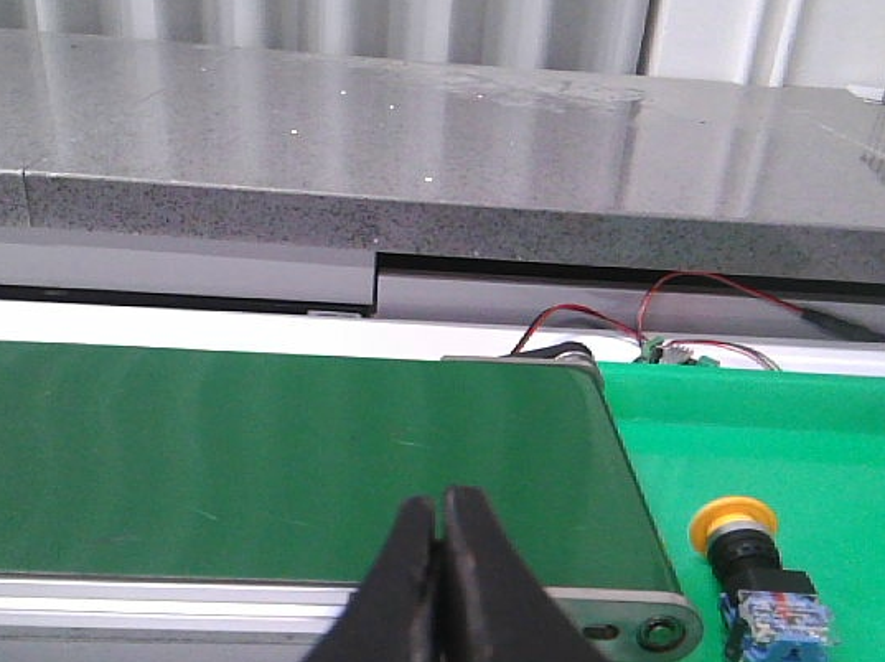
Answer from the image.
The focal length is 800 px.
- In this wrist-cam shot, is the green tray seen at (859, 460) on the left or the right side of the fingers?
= right
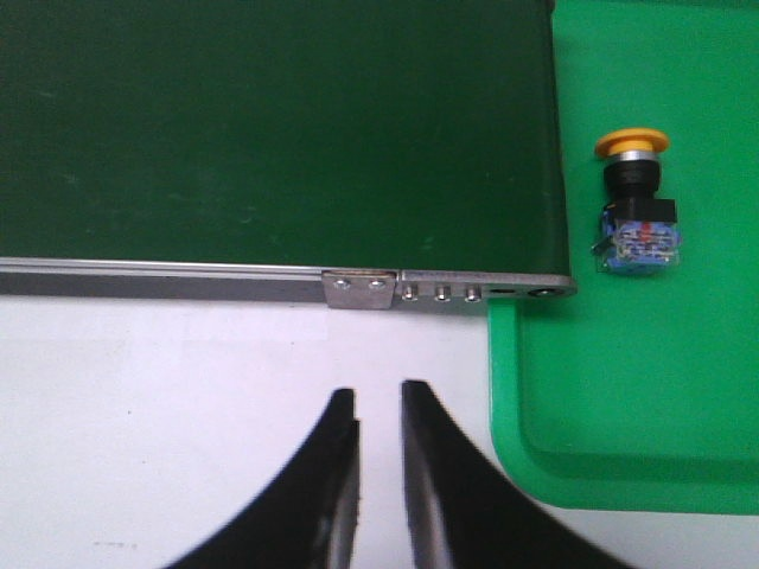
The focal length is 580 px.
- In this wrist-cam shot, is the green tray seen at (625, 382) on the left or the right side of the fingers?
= right
